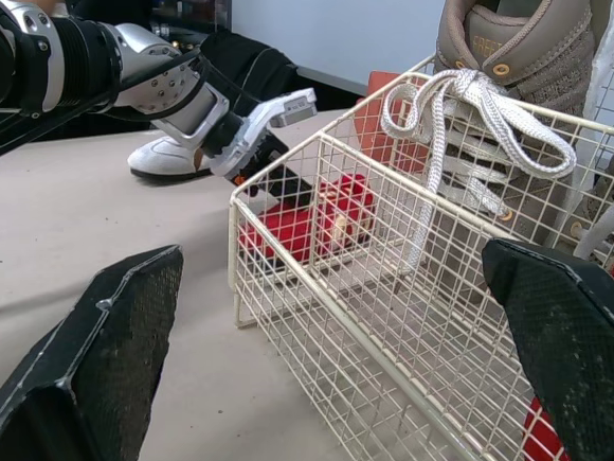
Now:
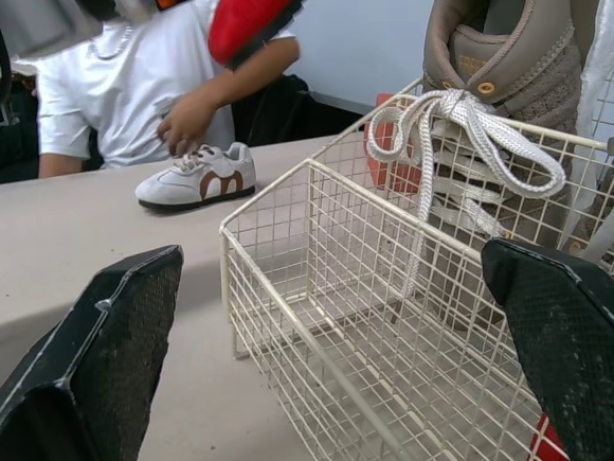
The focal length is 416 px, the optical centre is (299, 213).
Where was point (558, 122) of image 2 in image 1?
[568, 106]
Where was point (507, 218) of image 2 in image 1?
[512, 198]
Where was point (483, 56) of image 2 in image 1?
[498, 38]
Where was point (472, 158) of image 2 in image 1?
[482, 138]
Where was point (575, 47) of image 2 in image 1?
[590, 33]
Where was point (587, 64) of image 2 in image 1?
[598, 50]
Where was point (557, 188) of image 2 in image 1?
[568, 169]
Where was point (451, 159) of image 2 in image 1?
[460, 139]
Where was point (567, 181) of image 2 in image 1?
[577, 164]
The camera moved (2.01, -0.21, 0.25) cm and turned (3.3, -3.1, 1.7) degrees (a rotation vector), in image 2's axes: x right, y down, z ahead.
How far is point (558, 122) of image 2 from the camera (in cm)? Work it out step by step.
In image 1: (568, 106)
Lens distortion: small
Without the rotation = (568, 106) rotated by (-3.3, 3.1, -1.7) degrees = (594, 119)
Shift in x = 594 - 558 = 36 px
Pixels from centre = 594 - 299 = 295 px
Depth = (focal length * move right - pixels from centre * move ahead) / shift = (416 * 2.01 - 295 * 0.25) / 36 = (836.16 - 73.75) / 36 = 762.41 / 36 = 21.2 cm
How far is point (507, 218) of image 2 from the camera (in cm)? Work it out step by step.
In image 1: (512, 198)
Lens distortion: small
Without the rotation = (512, 198) rotated by (-3.3, 3.1, -1.7) degrees = (541, 215)
Shift in x = 541 - 507 = 34 px
Pixels from centre = 541 - 299 = 242 px
Depth = (focal length * move right - pixels from centre * move ahead) / shift = (416 * 2.01 - 242 * 0.25) / 34 = (836.16 - 60.5) / 34 = 775.66 / 34 = 22.8 cm
